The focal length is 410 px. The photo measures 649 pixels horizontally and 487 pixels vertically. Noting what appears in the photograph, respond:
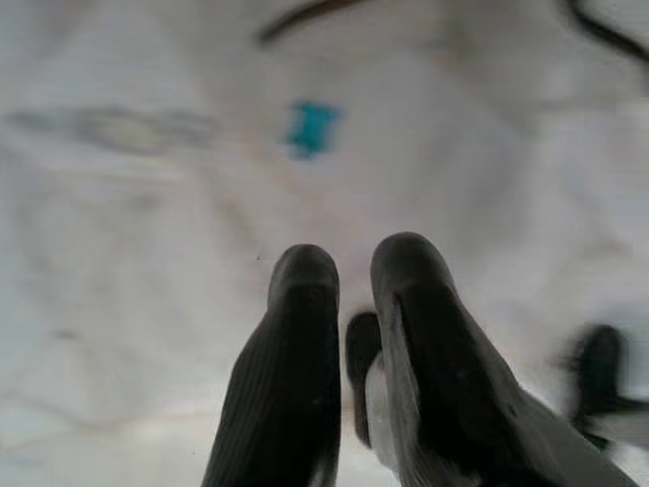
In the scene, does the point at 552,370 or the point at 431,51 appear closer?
the point at 552,370

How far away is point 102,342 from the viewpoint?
688 millimetres

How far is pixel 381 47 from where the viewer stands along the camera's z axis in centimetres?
67.6

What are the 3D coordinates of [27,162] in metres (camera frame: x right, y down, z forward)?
(-0.530, -0.146, 0.715)

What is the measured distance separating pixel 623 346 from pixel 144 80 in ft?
2.77

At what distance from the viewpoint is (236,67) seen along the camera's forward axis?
2.234ft

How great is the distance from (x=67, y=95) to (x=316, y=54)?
44.5 centimetres

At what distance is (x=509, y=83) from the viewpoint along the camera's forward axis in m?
0.68

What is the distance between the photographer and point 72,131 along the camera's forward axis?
27.96 inches

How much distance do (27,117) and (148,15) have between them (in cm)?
27.9

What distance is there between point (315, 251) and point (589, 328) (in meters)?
0.61

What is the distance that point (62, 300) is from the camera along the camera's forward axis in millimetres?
699

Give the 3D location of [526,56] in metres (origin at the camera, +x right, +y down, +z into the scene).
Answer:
(0.327, -0.316, 0.680)

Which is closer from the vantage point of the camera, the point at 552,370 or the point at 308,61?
the point at 552,370

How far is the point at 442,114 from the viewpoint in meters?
0.67

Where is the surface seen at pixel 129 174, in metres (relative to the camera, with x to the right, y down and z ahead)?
(-0.340, -0.122, 0.694)

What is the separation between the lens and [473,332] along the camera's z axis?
0.253 feet

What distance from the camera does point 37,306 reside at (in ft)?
2.31

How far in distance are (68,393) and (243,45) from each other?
2.156ft

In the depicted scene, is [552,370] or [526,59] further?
[526,59]
